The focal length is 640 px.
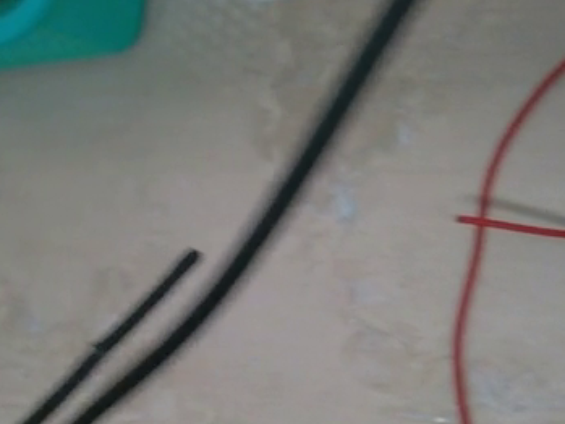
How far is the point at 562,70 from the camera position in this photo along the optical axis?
287 millimetres

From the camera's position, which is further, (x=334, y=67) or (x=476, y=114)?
(x=334, y=67)

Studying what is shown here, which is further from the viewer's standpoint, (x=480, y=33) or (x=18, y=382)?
(x=18, y=382)

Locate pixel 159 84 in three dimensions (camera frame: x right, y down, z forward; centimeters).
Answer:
(-7.4, -7.5, 38.4)

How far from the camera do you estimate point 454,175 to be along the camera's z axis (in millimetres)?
299

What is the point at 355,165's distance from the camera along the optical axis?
1.052 feet

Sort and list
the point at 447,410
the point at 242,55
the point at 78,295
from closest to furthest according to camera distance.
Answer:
the point at 447,410, the point at 242,55, the point at 78,295

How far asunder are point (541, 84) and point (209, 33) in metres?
0.18

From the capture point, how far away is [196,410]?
33.6 centimetres

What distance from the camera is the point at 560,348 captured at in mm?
268

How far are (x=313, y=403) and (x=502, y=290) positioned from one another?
10.3 centimetres

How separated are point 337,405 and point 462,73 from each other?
16.4cm

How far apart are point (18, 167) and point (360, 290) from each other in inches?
10.20

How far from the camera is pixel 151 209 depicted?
14.64 inches

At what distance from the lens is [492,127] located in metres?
0.29

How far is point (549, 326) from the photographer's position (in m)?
0.27

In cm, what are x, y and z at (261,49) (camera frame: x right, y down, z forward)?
(-1.2, -8.7, 35.6)
